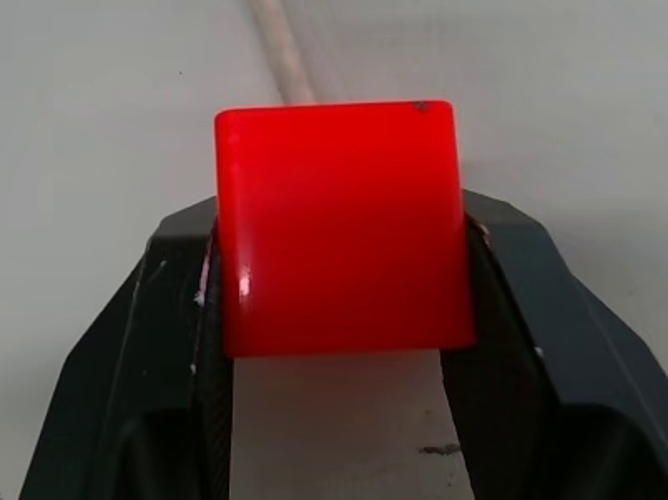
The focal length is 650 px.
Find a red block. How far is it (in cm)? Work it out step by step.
Location: (343, 230)
Opposite edges: (337, 104), (350, 351)
Apparent size = √((350 - 337)² + (351 - 104)²) = 247 px
True size ≈ 2.9 cm
Distance = focal length × true size / apparent size = 650 × 2.9 / 247 = 7.6 cm
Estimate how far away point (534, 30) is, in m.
0.106
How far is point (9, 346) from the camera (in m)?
0.097
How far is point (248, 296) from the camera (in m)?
0.075
